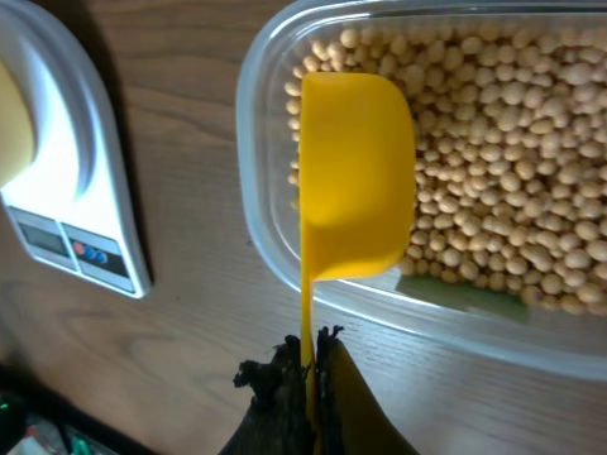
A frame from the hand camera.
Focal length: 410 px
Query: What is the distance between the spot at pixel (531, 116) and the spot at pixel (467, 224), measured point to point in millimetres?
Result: 42
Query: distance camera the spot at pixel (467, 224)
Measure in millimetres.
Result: 152
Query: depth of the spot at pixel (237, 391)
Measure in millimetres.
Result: 354
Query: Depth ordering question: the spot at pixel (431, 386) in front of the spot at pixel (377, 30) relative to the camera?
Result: No.
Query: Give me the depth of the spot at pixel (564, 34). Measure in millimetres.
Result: 124
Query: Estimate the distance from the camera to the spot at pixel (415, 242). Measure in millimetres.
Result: 166
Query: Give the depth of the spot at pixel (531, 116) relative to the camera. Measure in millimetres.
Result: 137
